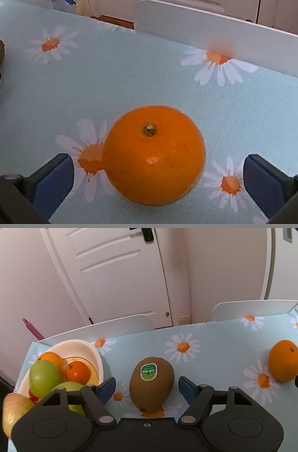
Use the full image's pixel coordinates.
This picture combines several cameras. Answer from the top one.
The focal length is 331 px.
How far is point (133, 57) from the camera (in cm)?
27.5
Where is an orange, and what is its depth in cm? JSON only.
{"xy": [155, 154], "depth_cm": 16.6}
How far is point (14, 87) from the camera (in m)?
0.262
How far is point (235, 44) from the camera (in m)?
0.258
